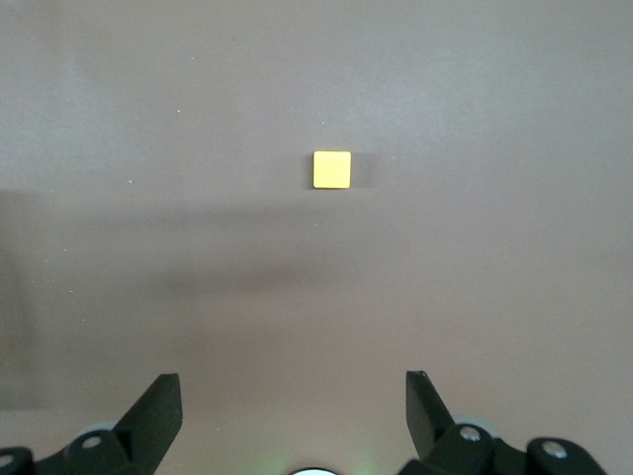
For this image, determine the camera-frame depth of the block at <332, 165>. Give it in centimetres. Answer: 54.0 cm
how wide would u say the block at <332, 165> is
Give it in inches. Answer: 2.0 in
